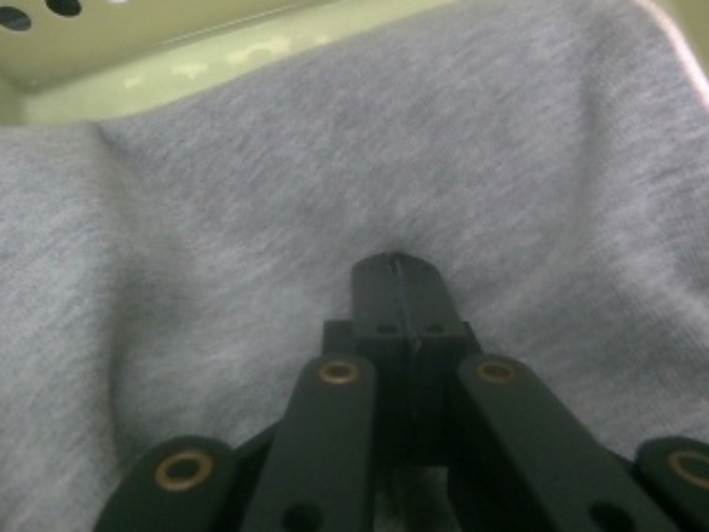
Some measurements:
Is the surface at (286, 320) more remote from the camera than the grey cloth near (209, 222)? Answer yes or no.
no
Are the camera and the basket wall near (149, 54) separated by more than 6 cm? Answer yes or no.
yes
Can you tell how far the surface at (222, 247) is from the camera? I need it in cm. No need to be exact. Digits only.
12
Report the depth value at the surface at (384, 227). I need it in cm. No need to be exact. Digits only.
10
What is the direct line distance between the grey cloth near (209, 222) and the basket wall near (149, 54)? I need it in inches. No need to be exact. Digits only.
3
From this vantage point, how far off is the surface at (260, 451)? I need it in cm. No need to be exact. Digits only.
7
